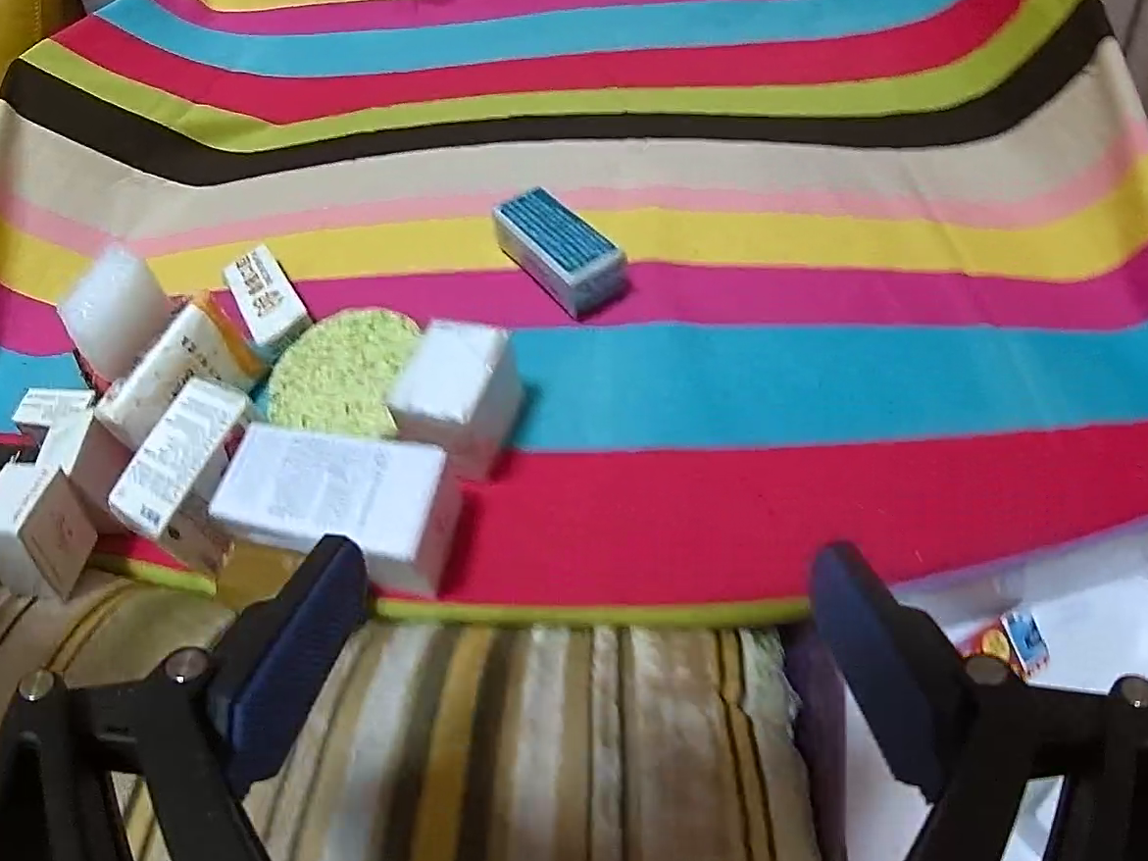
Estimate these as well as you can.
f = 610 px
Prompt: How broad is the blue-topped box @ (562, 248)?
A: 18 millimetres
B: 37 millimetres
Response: B

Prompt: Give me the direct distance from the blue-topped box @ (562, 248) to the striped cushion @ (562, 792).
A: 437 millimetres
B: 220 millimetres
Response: B

